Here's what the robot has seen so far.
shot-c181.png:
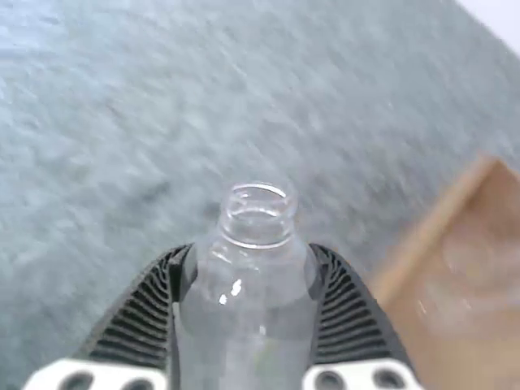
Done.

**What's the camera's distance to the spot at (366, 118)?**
Maybe 0.329 m.

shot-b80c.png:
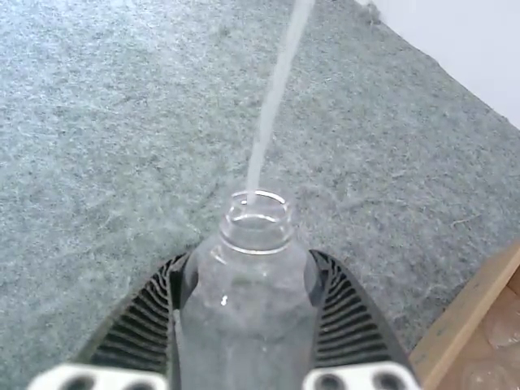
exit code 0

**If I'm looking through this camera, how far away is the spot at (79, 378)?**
I'd say 0.071 m.

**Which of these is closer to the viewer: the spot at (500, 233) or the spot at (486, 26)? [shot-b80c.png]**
the spot at (500, 233)

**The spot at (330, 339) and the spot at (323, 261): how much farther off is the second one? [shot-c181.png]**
Roughly 0.035 m farther from the camera.

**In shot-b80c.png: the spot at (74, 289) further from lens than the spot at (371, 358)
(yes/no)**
yes

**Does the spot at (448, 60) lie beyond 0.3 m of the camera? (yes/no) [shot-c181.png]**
yes

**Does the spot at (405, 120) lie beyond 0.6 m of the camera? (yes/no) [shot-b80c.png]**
no

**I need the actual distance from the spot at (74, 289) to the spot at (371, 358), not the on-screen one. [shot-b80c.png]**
They're about 0.184 m apart.

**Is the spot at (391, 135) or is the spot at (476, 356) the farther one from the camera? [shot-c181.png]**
I'd go with the spot at (391, 135).

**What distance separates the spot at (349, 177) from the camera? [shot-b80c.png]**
Around 0.295 m.

